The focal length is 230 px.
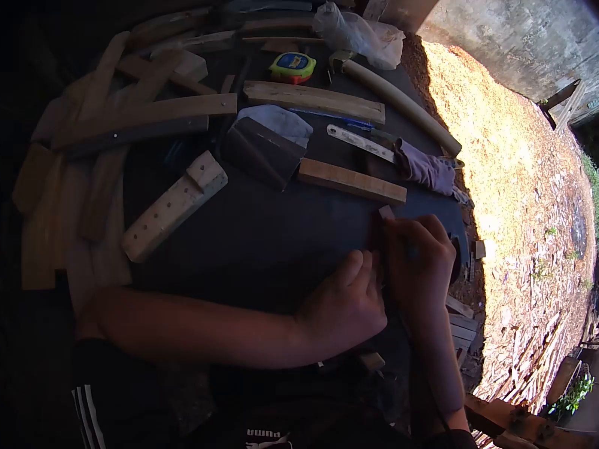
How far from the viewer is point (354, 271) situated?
0.208 meters

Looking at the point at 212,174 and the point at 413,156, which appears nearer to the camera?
the point at 212,174

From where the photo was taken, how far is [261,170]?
0.278 m

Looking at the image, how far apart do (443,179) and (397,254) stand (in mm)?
163

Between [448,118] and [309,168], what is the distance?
4.851 ft

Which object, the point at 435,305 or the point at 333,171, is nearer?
the point at 435,305

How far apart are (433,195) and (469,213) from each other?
113.0cm

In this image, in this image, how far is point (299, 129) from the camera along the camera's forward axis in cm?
29.8

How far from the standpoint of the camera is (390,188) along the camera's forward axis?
0.941ft

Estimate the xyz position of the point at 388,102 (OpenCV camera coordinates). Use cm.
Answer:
(15.3, -21.6, 34.3)

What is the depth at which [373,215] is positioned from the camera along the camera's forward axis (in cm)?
28.6

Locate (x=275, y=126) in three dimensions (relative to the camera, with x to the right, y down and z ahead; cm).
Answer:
(-3.4, -13.6, 29.7)

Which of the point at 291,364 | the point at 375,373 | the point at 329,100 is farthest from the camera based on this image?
the point at 375,373

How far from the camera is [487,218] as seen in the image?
114.8 cm

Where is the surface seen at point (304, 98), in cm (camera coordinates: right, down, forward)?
(0.6, -18.6, 30.5)

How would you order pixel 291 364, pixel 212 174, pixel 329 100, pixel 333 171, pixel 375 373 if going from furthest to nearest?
pixel 375 373 > pixel 329 100 > pixel 333 171 > pixel 212 174 > pixel 291 364

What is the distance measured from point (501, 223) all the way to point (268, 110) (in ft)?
5.632

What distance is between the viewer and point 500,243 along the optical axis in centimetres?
115.5

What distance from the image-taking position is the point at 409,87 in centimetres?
115.6

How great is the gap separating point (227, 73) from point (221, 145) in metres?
0.152

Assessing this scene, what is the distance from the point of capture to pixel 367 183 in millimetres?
283

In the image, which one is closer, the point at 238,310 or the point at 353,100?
the point at 238,310

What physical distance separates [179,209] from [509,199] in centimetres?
198.0
